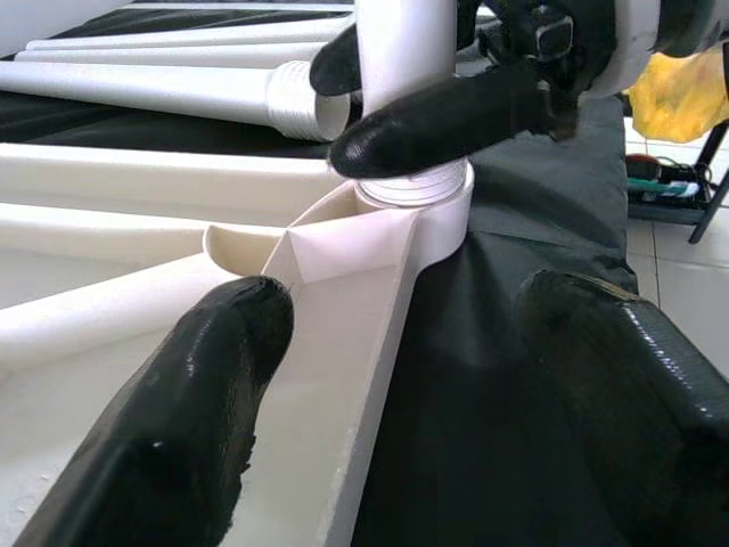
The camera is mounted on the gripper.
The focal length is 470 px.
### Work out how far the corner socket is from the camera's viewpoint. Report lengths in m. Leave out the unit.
0.194

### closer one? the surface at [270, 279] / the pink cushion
No pink cushion in this image.

